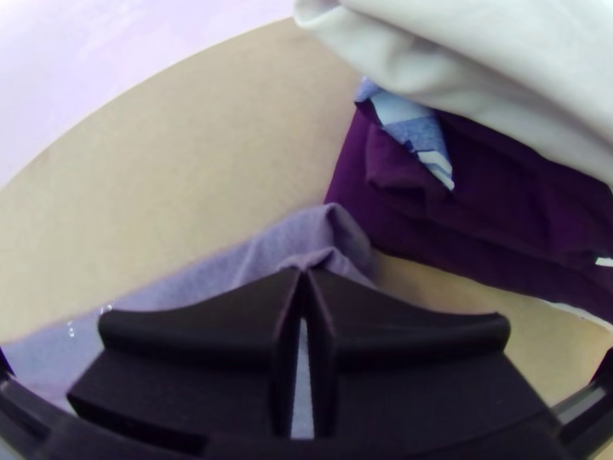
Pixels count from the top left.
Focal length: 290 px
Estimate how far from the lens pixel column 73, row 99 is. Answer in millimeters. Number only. 236
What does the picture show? A dark gripper hovers over a greyish-purple cloth on a tan surface, with dark purple, white and patterned blue fabric nearby.
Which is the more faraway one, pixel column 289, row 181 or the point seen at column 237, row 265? pixel column 289, row 181
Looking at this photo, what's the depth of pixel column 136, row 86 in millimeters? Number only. 222
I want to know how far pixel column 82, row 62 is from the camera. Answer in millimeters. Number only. 246
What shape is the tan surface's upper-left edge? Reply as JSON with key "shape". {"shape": "curved"}
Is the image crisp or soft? Soft and slightly blurry
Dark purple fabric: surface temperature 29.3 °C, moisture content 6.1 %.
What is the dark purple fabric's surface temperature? 29.3 °C
